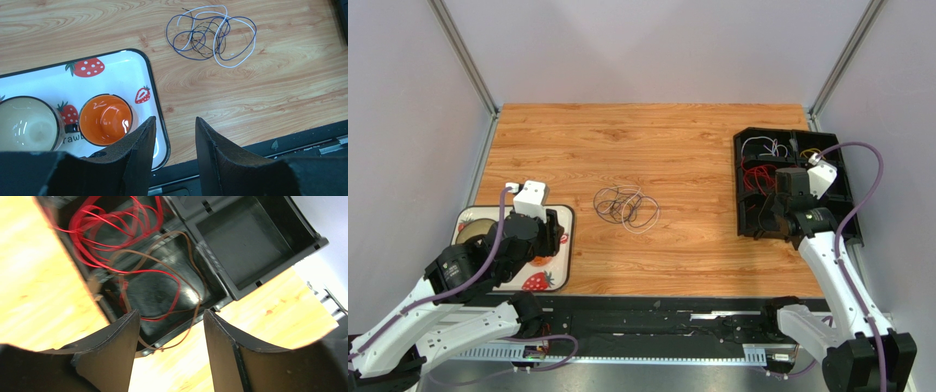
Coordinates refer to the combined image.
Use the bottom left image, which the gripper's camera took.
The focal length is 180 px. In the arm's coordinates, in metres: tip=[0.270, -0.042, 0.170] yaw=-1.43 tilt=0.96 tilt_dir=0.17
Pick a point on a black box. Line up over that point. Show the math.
Black box: at (245, 237)
Where the gripper would land: (176, 310)
Error right in the image ≈ 0.120 m
Error up in the image ≈ 0.123 m
Image right, in the arm's axes = (cos(yaw), sin(yaw)) = (cos(-1.43), sin(-1.43)) = (0.140, -0.990)
Image up, in the arm's axes = (-sin(yaw), cos(yaw)) = (0.990, 0.140)
Move = error right × image right + error up × image up = 0.120 × (0.140, -0.990) + 0.123 × (0.990, 0.140) = (0.139, -0.102) m
Target = tip + move = (0.270, -0.042) + (0.139, -0.102) = (0.409, -0.144) m
Length of the move = √(0.139² + (-0.102)²) = 0.172 m
Lined up to begin with (within 0.02 m)? 0.172 ≥ 0.02, so no
